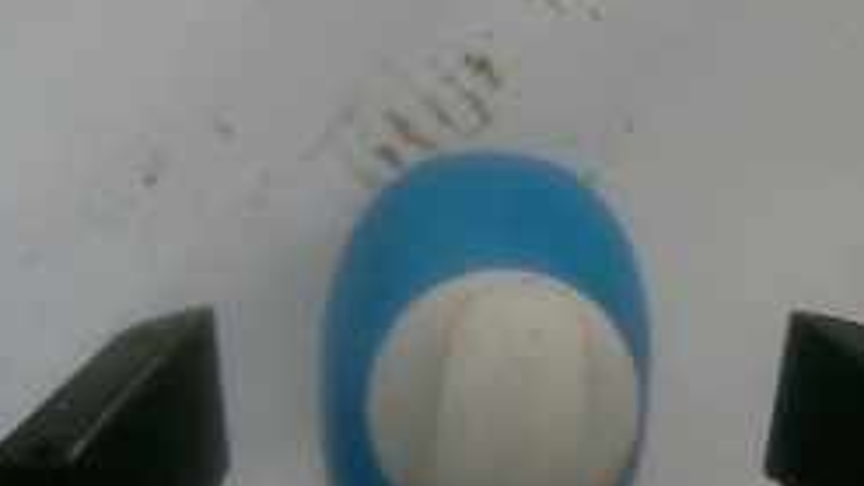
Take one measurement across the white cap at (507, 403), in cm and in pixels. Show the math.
Real size ≈ 3.1 cm
Edges: (369, 403), (638, 403)
Apparent size = 638 - 369 = 269 px
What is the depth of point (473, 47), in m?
0.269
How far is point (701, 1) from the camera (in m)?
0.267
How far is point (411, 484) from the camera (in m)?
0.089
